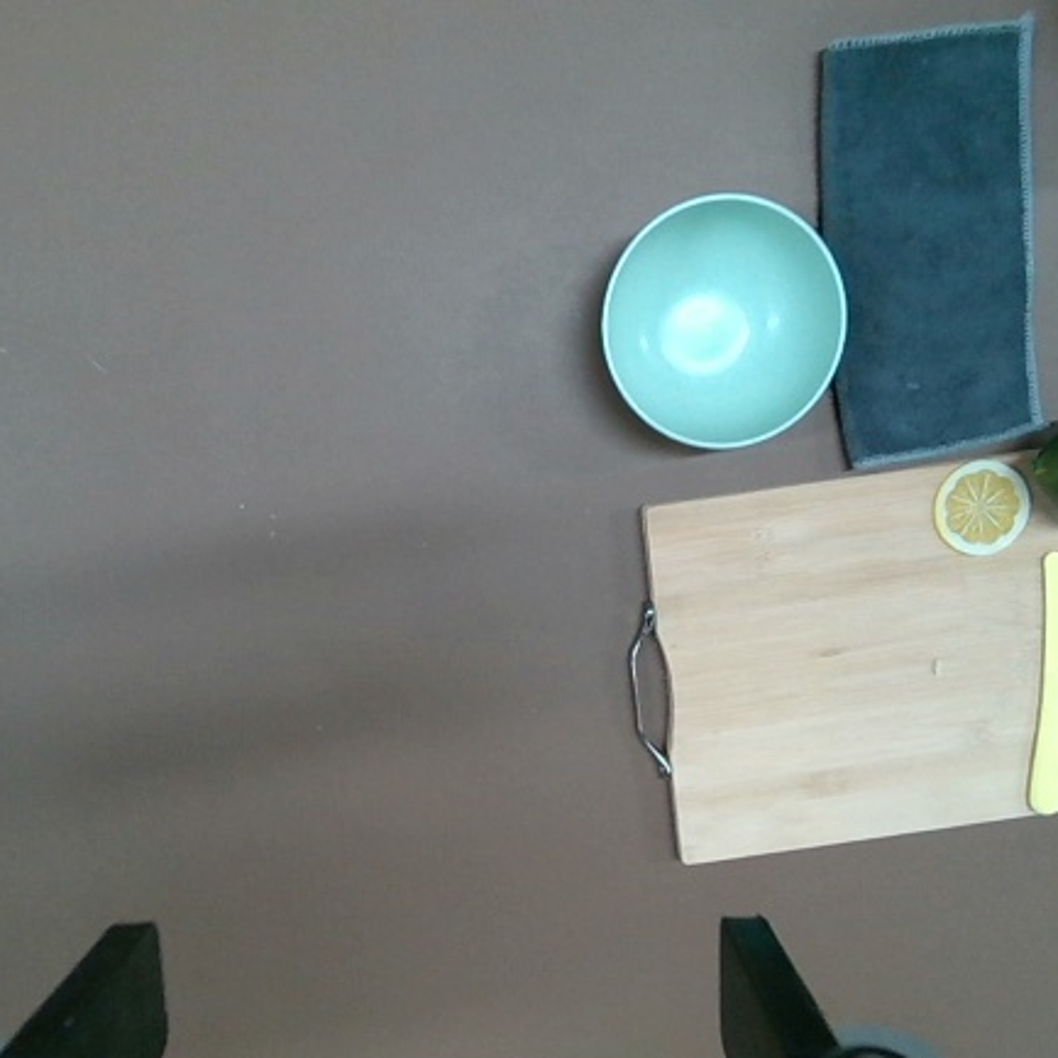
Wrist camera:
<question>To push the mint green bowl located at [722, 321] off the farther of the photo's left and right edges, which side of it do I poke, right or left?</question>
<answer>right</answer>
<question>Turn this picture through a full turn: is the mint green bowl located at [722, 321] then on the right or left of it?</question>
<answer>right</answer>
